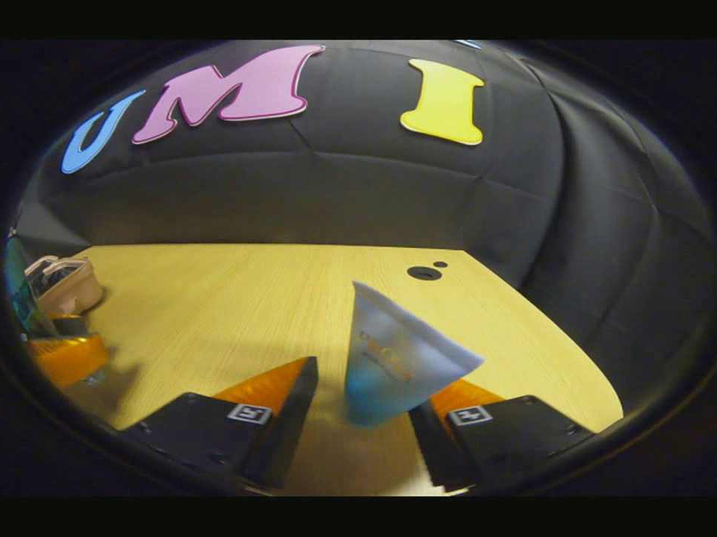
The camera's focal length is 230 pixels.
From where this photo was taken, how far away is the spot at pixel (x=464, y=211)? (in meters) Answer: 0.437 m
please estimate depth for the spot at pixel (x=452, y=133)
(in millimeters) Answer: 321 mm
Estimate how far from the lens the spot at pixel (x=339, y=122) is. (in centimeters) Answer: 30.5 cm
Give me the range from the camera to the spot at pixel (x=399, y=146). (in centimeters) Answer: 34.2 cm
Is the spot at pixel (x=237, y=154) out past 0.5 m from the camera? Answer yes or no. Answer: no
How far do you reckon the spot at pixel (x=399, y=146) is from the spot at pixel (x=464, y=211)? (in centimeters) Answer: 21.1 cm
